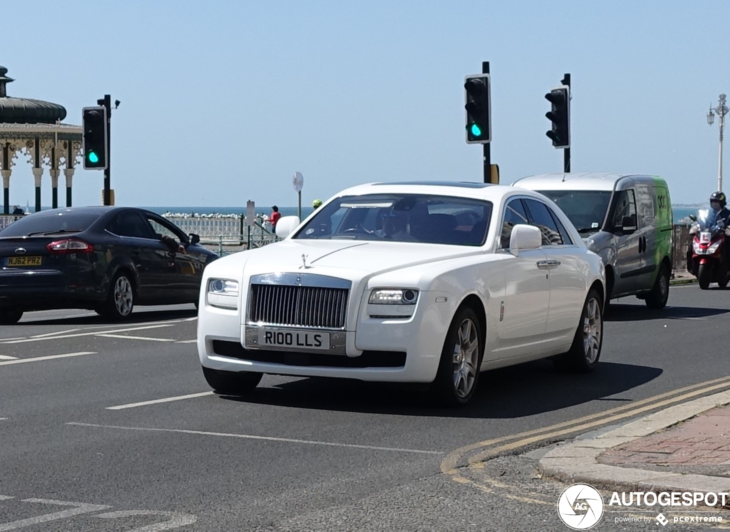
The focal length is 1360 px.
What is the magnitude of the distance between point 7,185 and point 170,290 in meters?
28.0

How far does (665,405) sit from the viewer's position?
10.1 meters

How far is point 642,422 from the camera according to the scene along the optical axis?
8.71 m

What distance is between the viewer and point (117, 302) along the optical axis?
698 inches

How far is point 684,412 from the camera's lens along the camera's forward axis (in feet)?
30.2

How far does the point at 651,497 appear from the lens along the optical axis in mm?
6523

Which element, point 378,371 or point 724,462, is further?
point 378,371

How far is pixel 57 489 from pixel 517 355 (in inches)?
192

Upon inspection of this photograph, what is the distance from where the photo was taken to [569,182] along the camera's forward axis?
19391mm

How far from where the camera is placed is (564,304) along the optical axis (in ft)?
38.1

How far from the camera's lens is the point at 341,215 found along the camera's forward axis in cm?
1112

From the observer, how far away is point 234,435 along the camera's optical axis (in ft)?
28.0

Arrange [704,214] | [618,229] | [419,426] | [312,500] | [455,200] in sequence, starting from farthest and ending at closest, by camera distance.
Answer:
[704,214]
[618,229]
[455,200]
[419,426]
[312,500]

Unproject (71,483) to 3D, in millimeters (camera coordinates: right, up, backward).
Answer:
(-1508, -1117, -6973)

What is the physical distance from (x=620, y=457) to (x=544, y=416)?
217 centimetres

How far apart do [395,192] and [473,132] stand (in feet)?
42.5

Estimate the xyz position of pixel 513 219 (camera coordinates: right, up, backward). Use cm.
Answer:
(122, 38, -1120)

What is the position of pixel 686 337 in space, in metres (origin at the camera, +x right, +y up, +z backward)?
(3.74, -0.84, -15.80)

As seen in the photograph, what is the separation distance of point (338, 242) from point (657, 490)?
15.0 ft

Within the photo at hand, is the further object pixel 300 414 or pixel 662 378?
pixel 662 378

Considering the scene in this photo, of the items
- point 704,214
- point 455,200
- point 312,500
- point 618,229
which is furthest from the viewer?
point 704,214

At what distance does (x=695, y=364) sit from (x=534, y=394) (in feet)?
9.59

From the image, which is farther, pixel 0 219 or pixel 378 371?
pixel 0 219
